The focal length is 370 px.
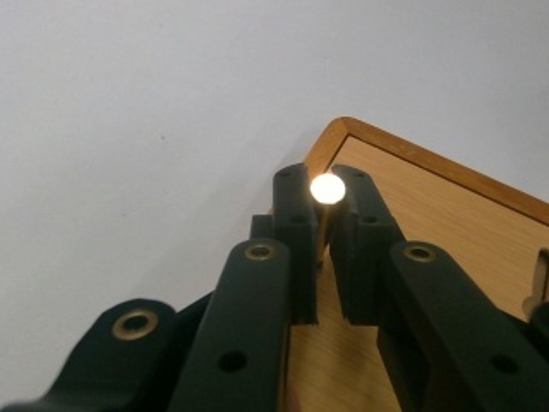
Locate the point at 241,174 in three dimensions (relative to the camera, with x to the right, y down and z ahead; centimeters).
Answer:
(-1.4, -1.3, 15.6)

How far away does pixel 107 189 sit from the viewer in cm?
14.9

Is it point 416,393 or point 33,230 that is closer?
point 416,393

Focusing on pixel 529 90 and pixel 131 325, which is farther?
pixel 529 90

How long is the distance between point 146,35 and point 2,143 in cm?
8.7

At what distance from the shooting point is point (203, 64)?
18.9cm

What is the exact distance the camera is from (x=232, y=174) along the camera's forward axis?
15.6 centimetres

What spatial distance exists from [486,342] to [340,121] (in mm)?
103

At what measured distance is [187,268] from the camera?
134 mm

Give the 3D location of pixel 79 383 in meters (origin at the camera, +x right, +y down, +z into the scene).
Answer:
(-0.026, 0.024, 0.051)

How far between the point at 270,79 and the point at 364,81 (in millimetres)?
48

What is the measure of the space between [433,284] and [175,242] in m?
0.098

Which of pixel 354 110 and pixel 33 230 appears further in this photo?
pixel 354 110

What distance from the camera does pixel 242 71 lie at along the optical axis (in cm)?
18.7

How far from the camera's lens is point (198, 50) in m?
0.193

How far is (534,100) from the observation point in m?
0.189

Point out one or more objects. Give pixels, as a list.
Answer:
- small shiny pin (326, 187)

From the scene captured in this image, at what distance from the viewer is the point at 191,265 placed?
0.442ft
